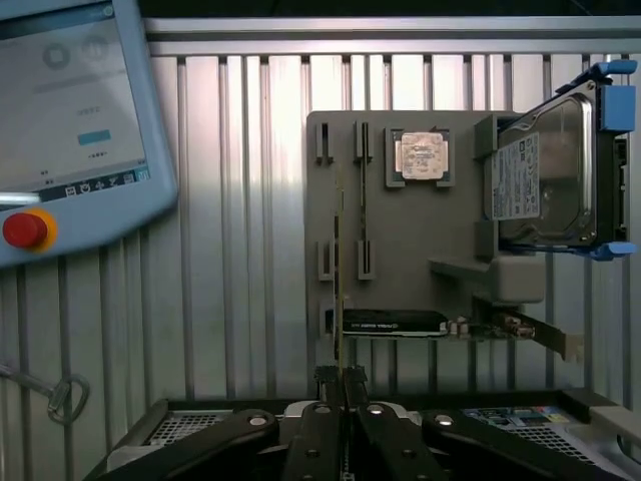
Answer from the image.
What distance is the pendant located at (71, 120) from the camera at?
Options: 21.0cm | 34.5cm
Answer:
34.5cm
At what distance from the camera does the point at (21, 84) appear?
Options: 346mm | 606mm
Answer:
346mm
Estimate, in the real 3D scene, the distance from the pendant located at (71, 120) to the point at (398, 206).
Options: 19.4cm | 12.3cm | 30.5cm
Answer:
30.5cm
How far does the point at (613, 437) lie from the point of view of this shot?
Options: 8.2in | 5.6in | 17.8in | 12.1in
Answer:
12.1in
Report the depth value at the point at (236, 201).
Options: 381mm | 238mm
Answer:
381mm
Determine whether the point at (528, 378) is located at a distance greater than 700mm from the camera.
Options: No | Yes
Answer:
No
